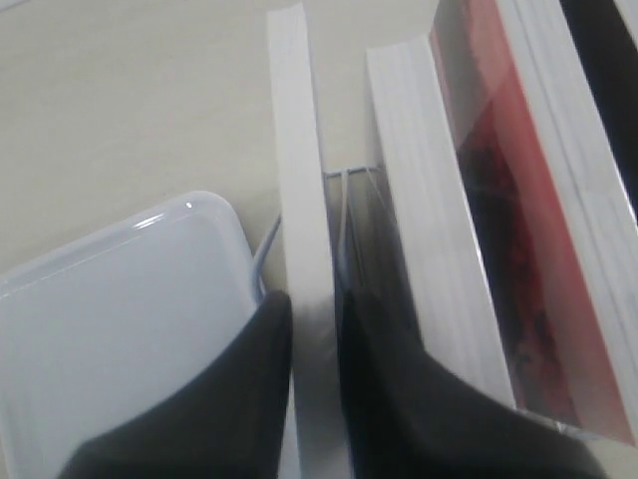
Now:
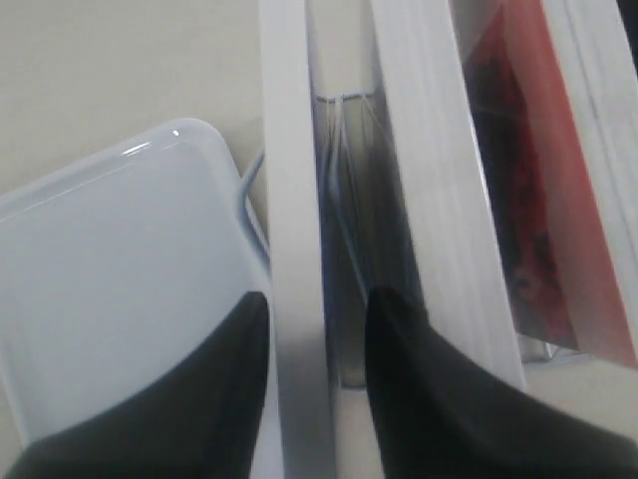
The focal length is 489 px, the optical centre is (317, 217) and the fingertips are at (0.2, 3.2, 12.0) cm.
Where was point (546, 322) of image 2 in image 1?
[550, 397]
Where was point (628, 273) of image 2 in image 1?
[620, 351]
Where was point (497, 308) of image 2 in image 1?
[496, 370]
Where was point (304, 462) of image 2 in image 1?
out of view
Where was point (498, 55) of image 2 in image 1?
[490, 143]
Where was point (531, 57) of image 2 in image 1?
[521, 148]
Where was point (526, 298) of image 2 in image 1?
[529, 373]
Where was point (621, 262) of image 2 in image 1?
[613, 340]
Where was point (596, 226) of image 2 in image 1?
[588, 304]
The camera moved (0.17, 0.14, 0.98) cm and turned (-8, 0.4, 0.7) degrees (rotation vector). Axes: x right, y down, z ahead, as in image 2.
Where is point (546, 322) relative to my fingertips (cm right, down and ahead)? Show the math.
In image 1: (550, 397)
Lens distortion: small
Corrected for the turn = (550, 397) rotated by (8, -0.4, -0.7) degrees = (538, 320)
Parallax in x = 538 - 546 = -8 px, too small to triangulate
Depth ≈ 13.8 cm
Right of the camera = (x - centre x) · depth / focal length = (546 - 317) · 13.8 / 489 = 6.5 cm
Down from the camera = (y - centre y) · depth / focal length = (322 - 217) · 13.8 / 489 = 3.0 cm
Offset = (right, down, depth) - fingertips = (6.5, 3.0, 13.8) - (0.2, 3.2, 12.0) = (6.3, -0.2, 1.8) cm
Is that point where the fingertips would close? no
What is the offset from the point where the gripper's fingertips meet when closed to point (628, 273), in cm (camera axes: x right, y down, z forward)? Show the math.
In image 1: (620, 351)
Lens distortion: small
Corrected for the turn = (620, 351) rotated by (8, -0.4, -0.7) degrees = (608, 276)
Parallax in x = 608 - 628 = -20 px
Pixels from centre = 608 - 317 = 291 px
Depth = (focal length · move right - pixels from centre · move ahead) / parallax = (489 · 0.17 - 291 · 0.98) / (-20) = (83.13 - 285.18) / (-20) = -202.05 / (-20) = 10.1 cm
Right of the camera = (x - centre x) · depth / focal length = (628 - 317) · 10.1 / 489 = 6.4 cm
Down from the camera = (y - centre y) · depth / focal length = (273 - 217) · 10.1 / 489 = 1.2 cm
Offset = (right, down, depth) - fingertips = (6.4, 1.2, 10.1) - (0.2, 3.2, 12.0) = (6.2, -2.0, -1.9) cm
Is that point where the fingertips would close? no
